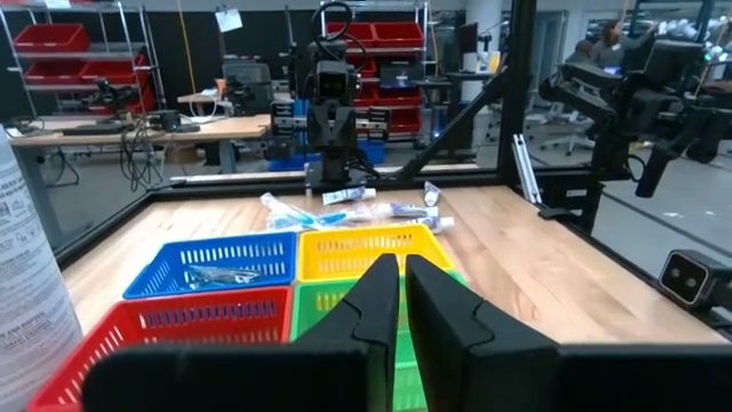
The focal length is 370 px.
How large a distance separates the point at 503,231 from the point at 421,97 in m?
3.947

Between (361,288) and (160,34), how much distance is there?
477.4cm

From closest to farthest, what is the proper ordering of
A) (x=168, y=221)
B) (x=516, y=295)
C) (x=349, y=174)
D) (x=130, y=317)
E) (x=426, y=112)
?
1. (x=130, y=317)
2. (x=516, y=295)
3. (x=168, y=221)
4. (x=349, y=174)
5. (x=426, y=112)

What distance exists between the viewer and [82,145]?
6.087 ft

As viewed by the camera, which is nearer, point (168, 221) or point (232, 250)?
point (232, 250)

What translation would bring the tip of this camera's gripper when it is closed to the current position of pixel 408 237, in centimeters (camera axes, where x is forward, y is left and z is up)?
(34.1, -3.8, -1.4)

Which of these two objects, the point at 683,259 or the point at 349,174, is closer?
the point at 683,259

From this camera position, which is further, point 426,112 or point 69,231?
point 426,112

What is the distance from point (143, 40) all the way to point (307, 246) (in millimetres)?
4574

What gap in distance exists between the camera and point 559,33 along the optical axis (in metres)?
3.868

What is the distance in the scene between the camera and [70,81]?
154.97 inches

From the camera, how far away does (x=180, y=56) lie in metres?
3.962

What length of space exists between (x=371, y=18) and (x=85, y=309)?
14.946 feet

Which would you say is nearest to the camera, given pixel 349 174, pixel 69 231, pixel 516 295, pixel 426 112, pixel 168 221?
pixel 516 295

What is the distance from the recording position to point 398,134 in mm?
4385

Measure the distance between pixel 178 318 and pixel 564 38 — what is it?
4.636m

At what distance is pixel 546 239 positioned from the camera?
21.02 inches

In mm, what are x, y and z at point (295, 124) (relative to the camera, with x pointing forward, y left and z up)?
(568, 112, 132)

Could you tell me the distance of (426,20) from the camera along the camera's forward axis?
164.84 inches

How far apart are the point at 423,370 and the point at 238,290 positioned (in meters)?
0.269

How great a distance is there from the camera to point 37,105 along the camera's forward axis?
4022 millimetres

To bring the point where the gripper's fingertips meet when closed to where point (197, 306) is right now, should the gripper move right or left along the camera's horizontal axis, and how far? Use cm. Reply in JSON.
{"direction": "left", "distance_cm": 15.9}

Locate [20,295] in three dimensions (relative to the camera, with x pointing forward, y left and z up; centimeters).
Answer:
(27.1, 25.7, -6.3)

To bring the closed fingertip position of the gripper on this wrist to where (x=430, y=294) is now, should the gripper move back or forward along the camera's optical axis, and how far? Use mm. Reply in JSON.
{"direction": "back", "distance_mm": 31}

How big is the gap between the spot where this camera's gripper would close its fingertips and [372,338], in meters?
0.050

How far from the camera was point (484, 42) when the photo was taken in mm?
3523

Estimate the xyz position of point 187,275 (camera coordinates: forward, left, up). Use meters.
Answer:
(0.424, 0.209, -0.074)
